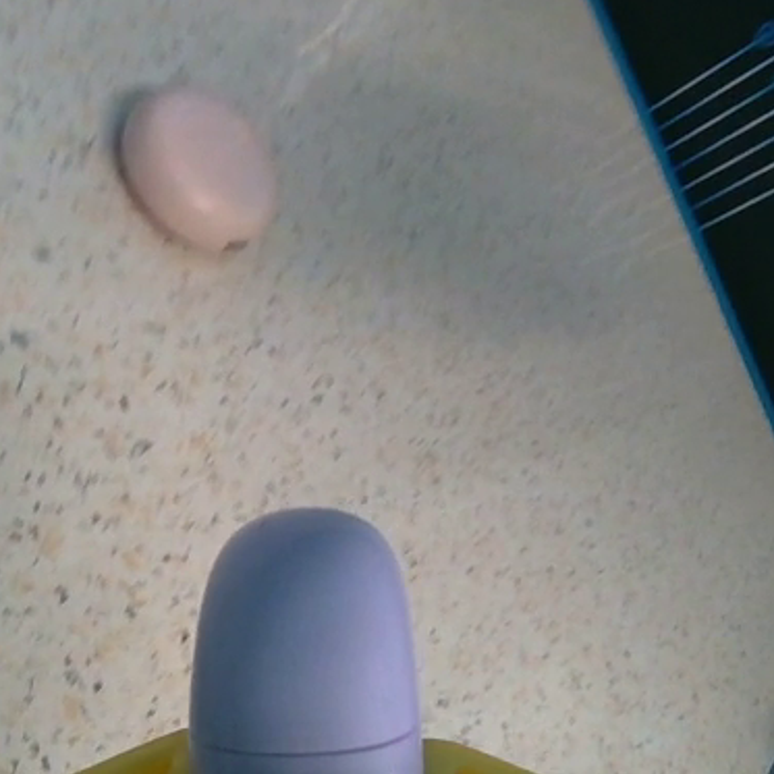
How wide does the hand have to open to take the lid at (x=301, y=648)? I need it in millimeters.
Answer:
19 mm.
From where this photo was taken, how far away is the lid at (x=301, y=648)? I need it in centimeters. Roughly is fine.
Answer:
7 cm.
